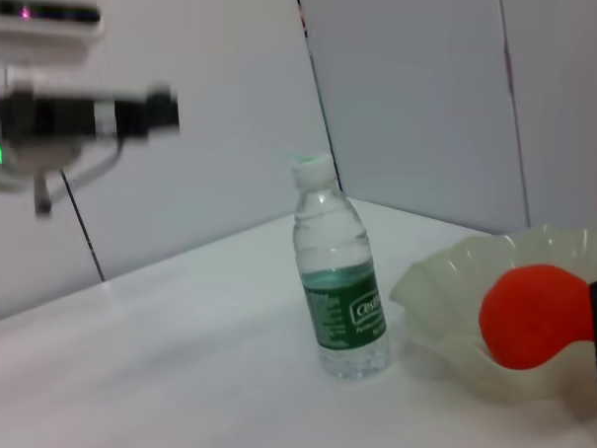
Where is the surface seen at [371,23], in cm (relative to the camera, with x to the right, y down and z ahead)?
(9.4, -25.7, 77.1)

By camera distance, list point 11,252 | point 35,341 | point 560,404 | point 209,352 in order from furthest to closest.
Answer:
point 11,252, point 35,341, point 209,352, point 560,404

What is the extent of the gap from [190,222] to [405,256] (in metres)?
0.38

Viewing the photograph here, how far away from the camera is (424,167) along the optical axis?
77.8 centimetres

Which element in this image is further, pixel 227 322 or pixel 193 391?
pixel 227 322

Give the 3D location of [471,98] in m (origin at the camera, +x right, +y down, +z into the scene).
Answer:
(0.189, -0.138, 0.655)

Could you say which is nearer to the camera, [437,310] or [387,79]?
[437,310]

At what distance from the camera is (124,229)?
898 millimetres

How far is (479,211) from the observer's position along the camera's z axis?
2.331 ft

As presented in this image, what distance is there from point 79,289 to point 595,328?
746mm

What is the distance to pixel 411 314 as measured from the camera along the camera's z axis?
0.47 metres

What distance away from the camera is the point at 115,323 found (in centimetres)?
71.9

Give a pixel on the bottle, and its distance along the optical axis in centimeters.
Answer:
(336, 280), 45.3 centimeters

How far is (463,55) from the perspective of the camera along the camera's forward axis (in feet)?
2.11

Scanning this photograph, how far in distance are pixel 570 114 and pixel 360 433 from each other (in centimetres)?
34.6

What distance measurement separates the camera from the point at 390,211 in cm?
87.0

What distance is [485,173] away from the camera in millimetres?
675

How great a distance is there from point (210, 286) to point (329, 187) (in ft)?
1.15
